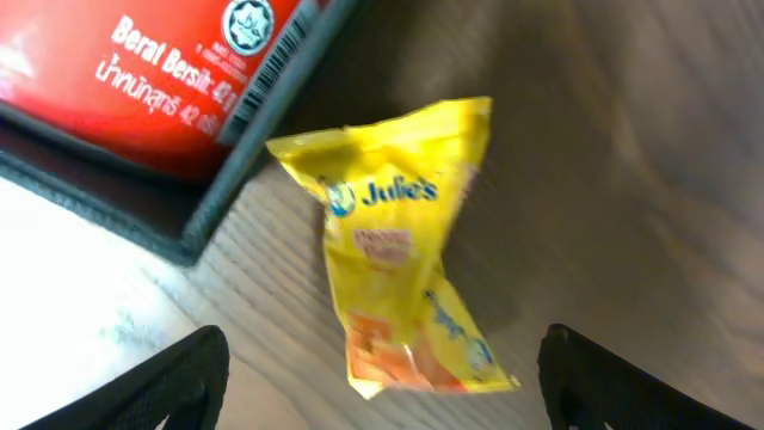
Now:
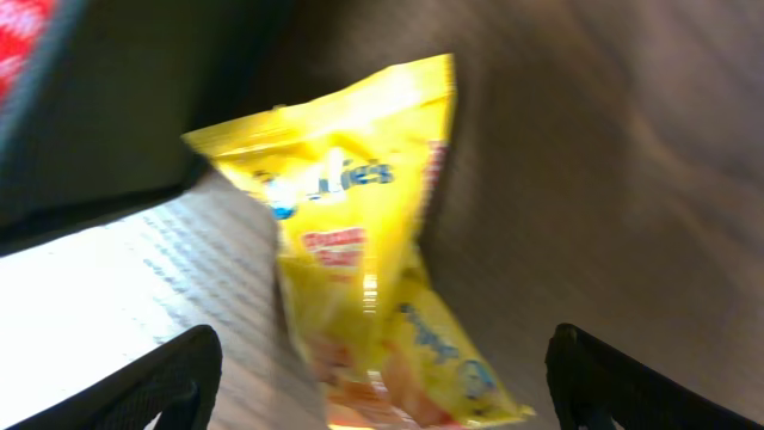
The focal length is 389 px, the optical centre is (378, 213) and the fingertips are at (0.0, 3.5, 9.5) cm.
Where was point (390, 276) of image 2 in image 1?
[424, 272]
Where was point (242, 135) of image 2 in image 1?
[315, 147]
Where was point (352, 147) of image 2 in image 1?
[403, 165]
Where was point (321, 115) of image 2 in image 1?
[381, 137]
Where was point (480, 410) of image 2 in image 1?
[480, 378]
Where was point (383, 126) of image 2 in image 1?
[431, 150]
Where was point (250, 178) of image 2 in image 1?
[315, 181]
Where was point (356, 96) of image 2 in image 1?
[411, 124]
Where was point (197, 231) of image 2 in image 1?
[253, 214]
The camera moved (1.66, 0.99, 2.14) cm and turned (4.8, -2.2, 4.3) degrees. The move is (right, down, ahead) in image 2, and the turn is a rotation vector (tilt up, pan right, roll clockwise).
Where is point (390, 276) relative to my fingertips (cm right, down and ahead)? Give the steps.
In image 1: (424, 272)
Lens distortion: small
Without the rotation = (424, 272) rotated by (-4.8, 2.2, -4.3) degrees = (446, 302)
Disparity in x = 446 − 390 = 56 px
Pixels from centre = 446 − 378 = 68 px
Depth = (focal length × move right − pixels from centre × move ahead) ÷ disparity = (389 × 1.66 − 68 × 2.14) ÷ 56 = (645.74 − 145.52) ÷ 56 = 500.22 ÷ 56 = 8.9 cm
Right of the camera = (x − centre x) × depth ÷ focal length = (390 − 378) × 8.9 ÷ 389 = 0.3 cm
Down from the camera = (y − centre y) × depth ÷ focal length = (276 − 213) × 8.9 ÷ 389 = 1.4 cm
From the fingertips = (right, down, depth) − fingertips = (0.3, 1.4, 8.9) − (0.0, 3.5, 9.5) = (0.3, -2.1, -0.6) cm
Between the fingers? no
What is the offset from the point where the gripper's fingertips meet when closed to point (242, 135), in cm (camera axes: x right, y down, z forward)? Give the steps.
In image 1: (315, 147)
Lens distortion: small
Without the rotation = (315, 147) rotated by (-4.8, 2.2, -4.3) degrees = (327, 185)
Disparity in x = 327 − 242 = 85 px
Pixels from centre = 327 − 378 = -51 px
Depth = (focal length × move right − pixels from centre × move ahead) ÷ disparity = (389 × 1.66 − (-51) × 2.14) ÷ 85 = (645.74 − (-109.14)) ÷ 85 = 754.88 ÷ 85 = 8.9 cm
Right of the camera = (x − centre x) × depth ÷ focal length = (242 − 378) × 8.9 ÷ 389 = -3.1 cm
Down from the camera = (y − centre y) × depth ÷ focal length = (135 − 213) × 8.9 ÷ 389 = -1.8 cm
From the fingertips = (right, down, depth) − fingertips = (-3.1, -1.8, 8.9) − (0.0, 3.5, 9.5) = (-3.1, -5.3, -0.6) cm
Between the fingers? no
